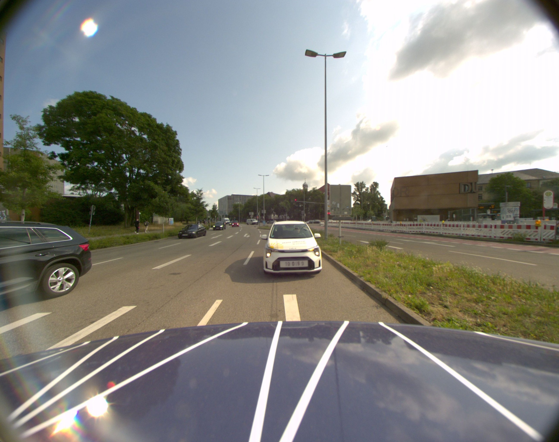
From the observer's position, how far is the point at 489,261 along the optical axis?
762cm

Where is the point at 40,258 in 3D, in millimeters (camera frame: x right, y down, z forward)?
(-4861, 702, 3964)

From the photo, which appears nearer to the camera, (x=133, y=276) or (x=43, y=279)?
(x=43, y=279)

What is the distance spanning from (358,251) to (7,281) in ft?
33.7

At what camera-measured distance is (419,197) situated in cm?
2712

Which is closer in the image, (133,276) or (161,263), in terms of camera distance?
(133,276)

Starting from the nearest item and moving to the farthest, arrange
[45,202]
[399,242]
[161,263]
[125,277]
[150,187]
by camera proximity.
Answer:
[125,277] < [161,263] < [45,202] < [399,242] < [150,187]

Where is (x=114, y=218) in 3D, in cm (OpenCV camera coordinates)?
(-2938, -74, 3471)

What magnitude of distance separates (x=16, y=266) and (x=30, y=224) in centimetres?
3031

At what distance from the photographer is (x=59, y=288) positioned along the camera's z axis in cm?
434

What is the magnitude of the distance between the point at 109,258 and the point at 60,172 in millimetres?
4933

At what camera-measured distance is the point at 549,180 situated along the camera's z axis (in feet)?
234

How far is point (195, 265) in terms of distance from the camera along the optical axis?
299 inches

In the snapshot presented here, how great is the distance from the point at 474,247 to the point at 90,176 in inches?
1537

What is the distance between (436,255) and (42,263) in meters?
13.0

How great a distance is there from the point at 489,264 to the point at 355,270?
18.5 ft

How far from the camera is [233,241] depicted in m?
15.8

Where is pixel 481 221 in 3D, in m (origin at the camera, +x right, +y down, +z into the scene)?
(24.32, -0.19, 23.78)

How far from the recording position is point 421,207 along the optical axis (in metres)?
27.0

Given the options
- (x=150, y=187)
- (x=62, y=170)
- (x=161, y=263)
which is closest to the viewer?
(x=161, y=263)

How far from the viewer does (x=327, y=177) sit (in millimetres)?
12012

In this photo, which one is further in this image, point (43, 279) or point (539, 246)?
point (539, 246)

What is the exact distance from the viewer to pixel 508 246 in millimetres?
11175
